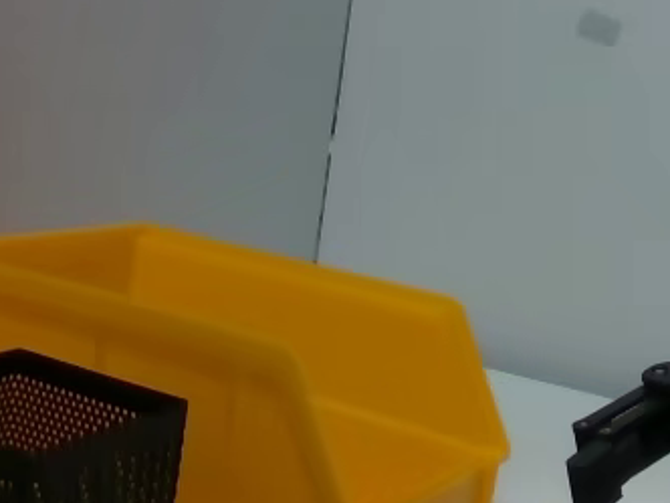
Of point (277, 95) and point (315, 392), the one with the larger depth is point (277, 95).
Point (229, 398) lies at roughly 17.6 in from the camera.
Point (485, 275) has a depth from the camera of 37.3 in.
The real-world distance between point (315, 392) and point (35, 433) is approximately 7.0 in.
From where the picture was taken, point (285, 229) is about 37.1 in away.
Point (372, 306) lies at roughly 22.0 in from the camera.
Point (35, 433) lies at roughly 16.6 in from the camera.
A string stretched from point (277, 95) to point (229, 398) would measure 18.7 in.
